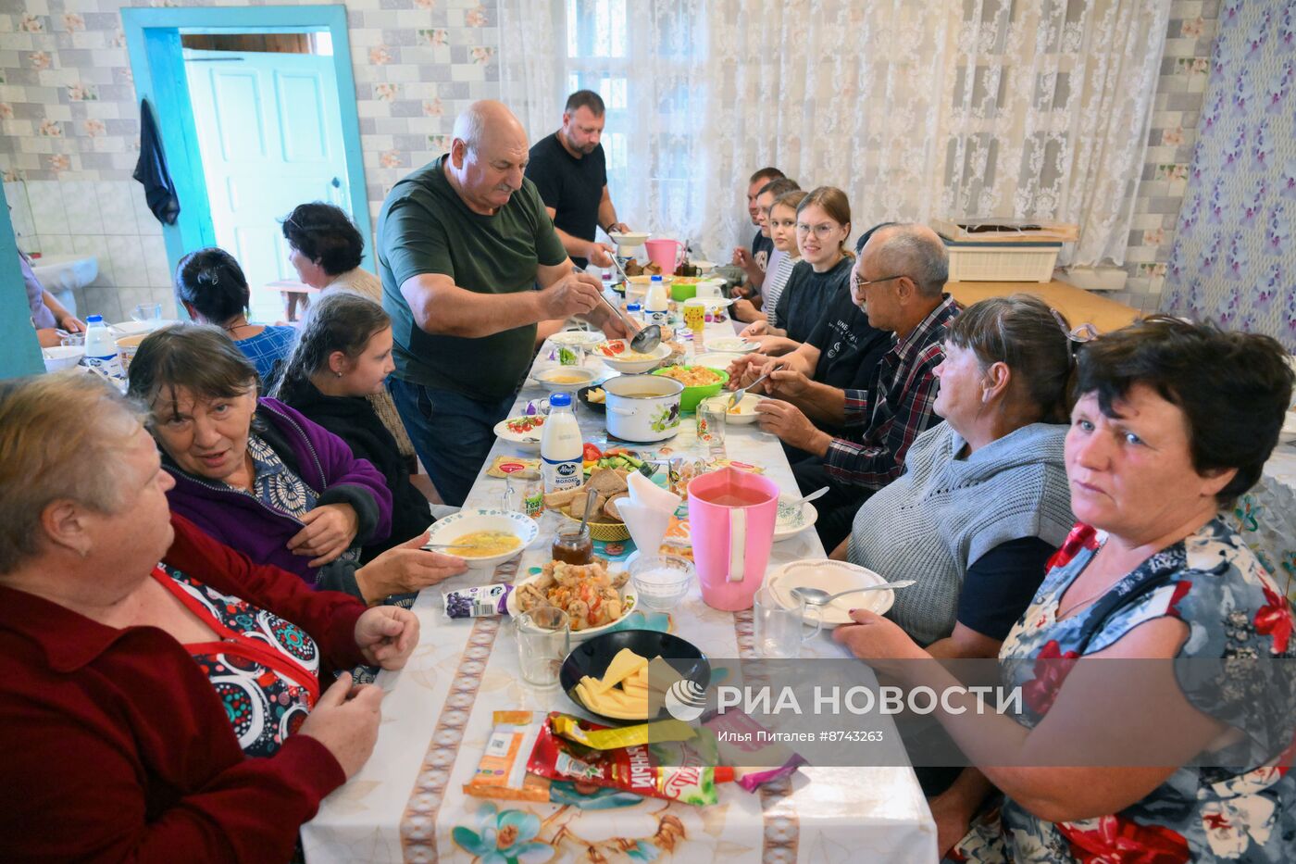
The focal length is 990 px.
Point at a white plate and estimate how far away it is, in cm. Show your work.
Pixel: (592, 631)
Opposite edges: (505, 602), (637, 607)
Size in the image = sqrt((637 - 505)^2 + (607 - 602)^2) = 132 px
True size ≈ 19.1 cm
Depth = focal length * true size / size in the image = 990 * 19.1 / 132 = 143.2 cm
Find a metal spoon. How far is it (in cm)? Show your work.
Pixel: (828, 598)
Opposite edges: (793, 595), (916, 582)
Size in the image = sqrt((916 - 793)^2 + (595 - 582)^2) = 124 px
True size ≈ 18.4 cm
Depth = focal length * true size / size in the image = 990 * 18.4 / 124 = 146.9 cm
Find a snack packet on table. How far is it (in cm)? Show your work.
Pixel: (625, 766)
Opposite edges: (534, 750), (731, 779)
Size in the image = sqrt((731 - 534)^2 + (779 - 750)^2) = 199 px
True size ≈ 23.4 cm
Depth = focal length * true size / size in the image = 990 * 23.4 / 199 = 116.4 cm
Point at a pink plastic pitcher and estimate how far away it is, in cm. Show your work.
Pixel: (731, 534)
Opposite edges: (729, 611), (734, 469)
Size in the image = sqrt((734 - 729)^2 + (611 - 469)^2) = 142 px
True size ≈ 21.1 cm
Depth = focal length * true size / size in the image = 990 * 21.1 / 142 = 147.1 cm
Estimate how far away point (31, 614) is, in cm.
105.0
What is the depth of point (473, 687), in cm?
131.9
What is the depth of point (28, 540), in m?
1.051
